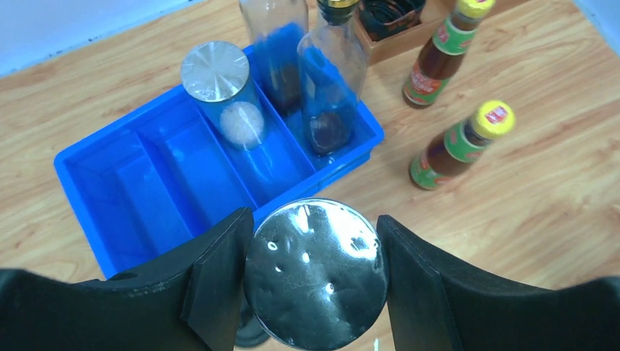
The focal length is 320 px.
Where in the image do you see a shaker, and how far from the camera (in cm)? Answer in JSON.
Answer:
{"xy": [315, 293], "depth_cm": 10.7}

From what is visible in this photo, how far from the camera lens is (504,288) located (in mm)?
61

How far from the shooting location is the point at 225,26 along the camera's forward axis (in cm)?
51.8

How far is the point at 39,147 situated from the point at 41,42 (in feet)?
0.566

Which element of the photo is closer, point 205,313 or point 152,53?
point 205,313

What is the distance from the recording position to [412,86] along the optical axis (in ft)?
1.420

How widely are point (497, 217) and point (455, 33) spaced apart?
0.253 m

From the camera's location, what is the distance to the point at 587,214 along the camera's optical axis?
426 mm

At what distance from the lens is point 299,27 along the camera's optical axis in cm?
31.0

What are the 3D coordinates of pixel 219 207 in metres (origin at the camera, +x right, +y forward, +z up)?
(-0.125, 0.441, -0.044)

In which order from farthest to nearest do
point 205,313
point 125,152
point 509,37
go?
point 509,37 > point 125,152 > point 205,313

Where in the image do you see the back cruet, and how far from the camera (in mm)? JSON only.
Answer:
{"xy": [277, 36], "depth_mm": 308}

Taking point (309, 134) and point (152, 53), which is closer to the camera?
point (309, 134)

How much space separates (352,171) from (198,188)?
21.8cm

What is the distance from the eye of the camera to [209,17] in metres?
0.523

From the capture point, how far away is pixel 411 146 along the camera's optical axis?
1.503ft

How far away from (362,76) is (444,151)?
119mm

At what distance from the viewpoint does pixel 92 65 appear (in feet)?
1.657

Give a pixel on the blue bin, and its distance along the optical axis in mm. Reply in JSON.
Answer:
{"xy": [139, 183], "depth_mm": 452}

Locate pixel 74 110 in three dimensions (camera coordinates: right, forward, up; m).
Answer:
(-0.358, 0.486, 0.100)
